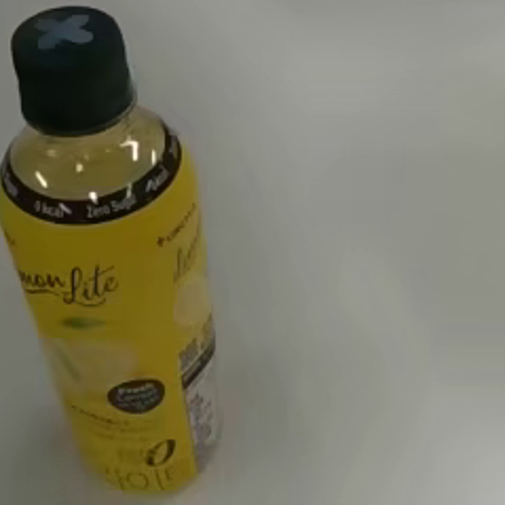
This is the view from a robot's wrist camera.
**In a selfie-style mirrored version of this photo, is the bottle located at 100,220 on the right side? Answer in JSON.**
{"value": "yes"}

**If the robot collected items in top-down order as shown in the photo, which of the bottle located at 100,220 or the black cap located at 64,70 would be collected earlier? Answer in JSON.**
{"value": "the black cap"}

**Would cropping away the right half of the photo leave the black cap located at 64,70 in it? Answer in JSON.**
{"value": "yes"}

